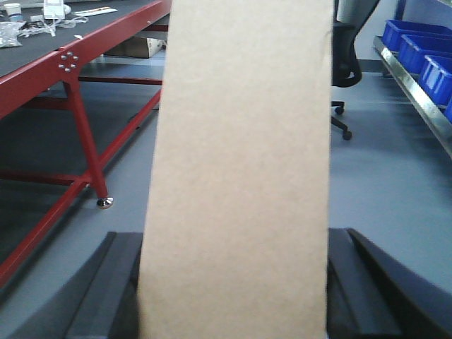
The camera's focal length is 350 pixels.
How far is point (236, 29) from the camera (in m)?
0.094
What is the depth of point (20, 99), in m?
1.162
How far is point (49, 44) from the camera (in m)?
1.433
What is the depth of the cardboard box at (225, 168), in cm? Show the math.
Actual size: about 4.4 cm
Endpoints: (152, 167), (328, 171)
Size in the image = sqrt((328 - 152)^2 + (171 - 167)^2) = 176 px
Distance from the camera = focal length * actual size / size in the image = 350 * 4.4 / 176 = 8.8 cm
